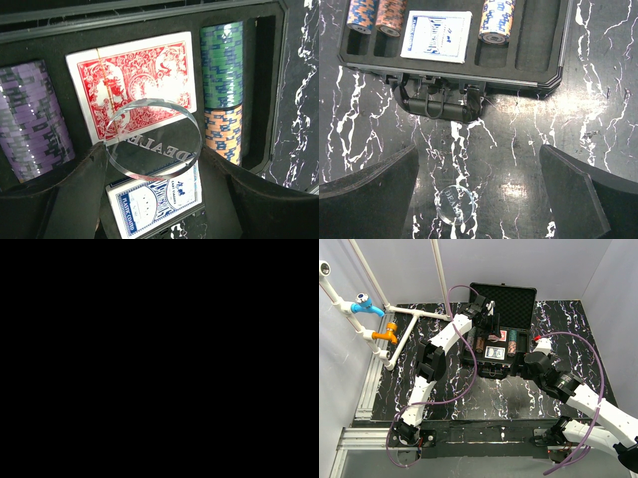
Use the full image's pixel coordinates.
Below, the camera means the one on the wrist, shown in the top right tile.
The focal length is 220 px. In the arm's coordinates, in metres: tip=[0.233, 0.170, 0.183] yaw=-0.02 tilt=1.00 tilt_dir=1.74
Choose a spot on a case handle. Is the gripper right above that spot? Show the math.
Case handle: at (438, 107)
Spot straight below the gripper: (507, 145)
Error right in the image ~ -0.096 m
Error up in the image ~ 0.055 m
Image right, in the arm's axes = (cos(yaw), sin(yaw)) = (cos(-0.02), sin(-0.02)) = (1.000, -0.020)
Image up, in the arm's axes = (-sin(yaw), cos(yaw)) = (0.020, 1.000)
Move = error right * image right + error up * image up = -0.096 * (1.000, -0.020) + 0.055 * (0.020, 1.000) = (-0.095, 0.057) m
New position = tip + move = (0.233, 0.170) + (-0.095, 0.057) = (0.138, 0.227) m
Length of the move = sqrt((-0.095)**2 + 0.057**2) = 0.111 m
Lined up (within 0.02 m)? 0.111 >= 0.02, so no
